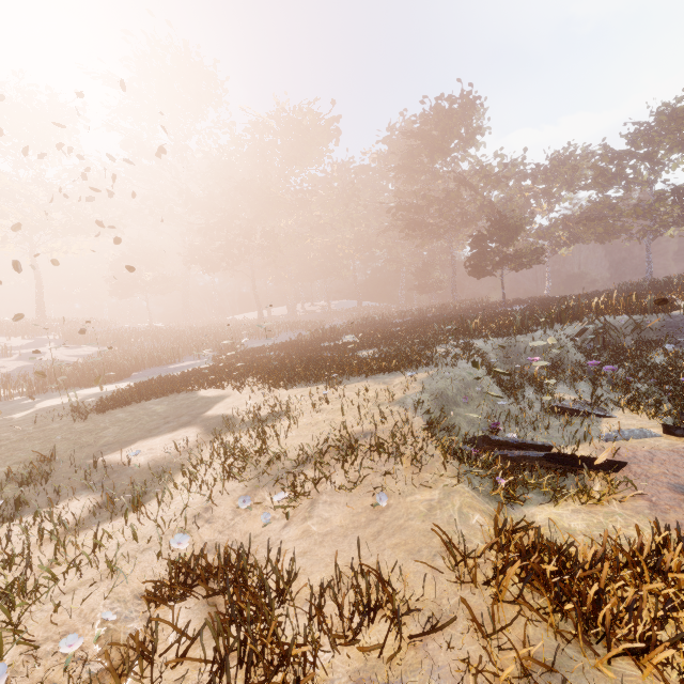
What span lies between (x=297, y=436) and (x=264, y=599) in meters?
3.74

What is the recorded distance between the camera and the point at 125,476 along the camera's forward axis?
24.4 feet

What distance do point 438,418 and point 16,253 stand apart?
294 feet

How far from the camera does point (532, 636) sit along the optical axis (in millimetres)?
3020

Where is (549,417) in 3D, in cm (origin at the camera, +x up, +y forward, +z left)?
(-183, 830, -505)

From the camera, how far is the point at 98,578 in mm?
4266

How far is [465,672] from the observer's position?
2.64m

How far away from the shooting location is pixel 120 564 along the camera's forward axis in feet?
14.7

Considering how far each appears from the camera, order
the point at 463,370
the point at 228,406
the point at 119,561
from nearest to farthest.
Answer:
the point at 119,561 → the point at 463,370 → the point at 228,406

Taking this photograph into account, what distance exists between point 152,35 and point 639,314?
203 ft

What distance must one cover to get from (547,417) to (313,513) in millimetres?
6326

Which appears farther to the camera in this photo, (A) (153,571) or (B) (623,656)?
(A) (153,571)

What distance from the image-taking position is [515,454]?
597 cm

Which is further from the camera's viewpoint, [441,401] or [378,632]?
[441,401]

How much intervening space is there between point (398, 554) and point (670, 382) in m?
9.59

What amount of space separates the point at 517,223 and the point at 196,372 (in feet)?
98.4

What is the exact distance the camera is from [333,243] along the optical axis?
70.2 meters

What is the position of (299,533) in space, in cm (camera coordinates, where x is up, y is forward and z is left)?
(-276, 492, 61)

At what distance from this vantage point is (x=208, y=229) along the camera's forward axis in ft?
146

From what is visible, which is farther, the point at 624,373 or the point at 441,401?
the point at 624,373

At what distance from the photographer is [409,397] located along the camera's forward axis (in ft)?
24.6

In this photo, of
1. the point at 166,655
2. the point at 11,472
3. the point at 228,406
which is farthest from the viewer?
the point at 228,406

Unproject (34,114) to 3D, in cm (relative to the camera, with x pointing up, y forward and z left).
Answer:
(2376, 3578, 3215)
